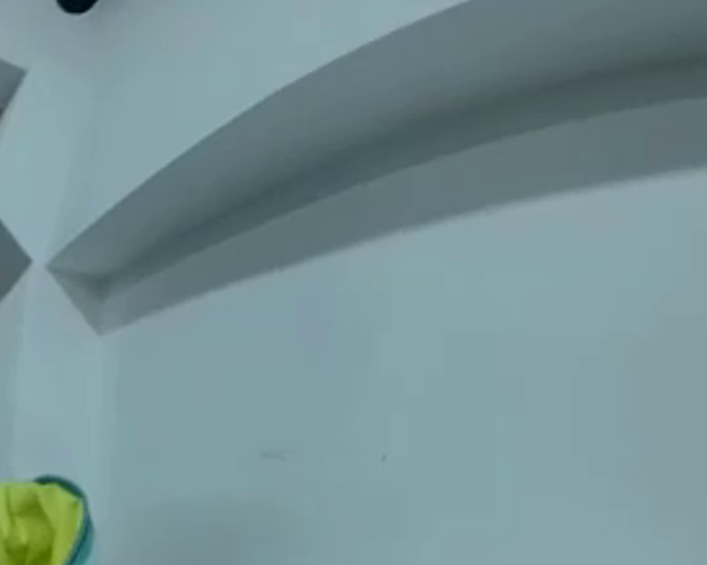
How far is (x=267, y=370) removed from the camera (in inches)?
22.01

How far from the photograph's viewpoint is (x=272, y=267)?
2.027ft

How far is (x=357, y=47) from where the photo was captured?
43.8cm

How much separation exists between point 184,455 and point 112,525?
0.32 m

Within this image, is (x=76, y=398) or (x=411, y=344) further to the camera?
(x=76, y=398)

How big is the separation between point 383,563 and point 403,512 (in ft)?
0.23

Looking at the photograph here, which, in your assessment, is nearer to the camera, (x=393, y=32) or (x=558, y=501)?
(x=558, y=501)

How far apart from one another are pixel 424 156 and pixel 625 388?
37.5cm

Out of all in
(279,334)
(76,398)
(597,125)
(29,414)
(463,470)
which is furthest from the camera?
(76,398)

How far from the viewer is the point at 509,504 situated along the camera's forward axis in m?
0.36

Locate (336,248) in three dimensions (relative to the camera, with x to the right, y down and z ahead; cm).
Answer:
(-2.3, -4.8, 56.7)

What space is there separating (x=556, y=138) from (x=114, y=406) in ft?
3.05

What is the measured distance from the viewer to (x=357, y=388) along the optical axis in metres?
0.48

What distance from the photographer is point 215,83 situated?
0.58 meters

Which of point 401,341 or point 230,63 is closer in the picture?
point 401,341

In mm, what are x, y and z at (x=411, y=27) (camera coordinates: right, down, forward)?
(69, -280, 415)

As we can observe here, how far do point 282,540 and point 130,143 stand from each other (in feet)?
2.47

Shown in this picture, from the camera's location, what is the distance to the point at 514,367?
16.06 inches

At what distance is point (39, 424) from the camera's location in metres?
0.66

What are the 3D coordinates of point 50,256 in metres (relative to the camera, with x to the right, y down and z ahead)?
(-0.706, -0.097, 0.771)

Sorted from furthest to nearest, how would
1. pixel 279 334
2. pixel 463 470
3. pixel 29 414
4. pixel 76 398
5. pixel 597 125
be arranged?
pixel 76 398 > pixel 29 414 > pixel 279 334 > pixel 597 125 > pixel 463 470

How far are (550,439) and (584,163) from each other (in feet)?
1.03

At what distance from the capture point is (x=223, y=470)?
0.54 meters
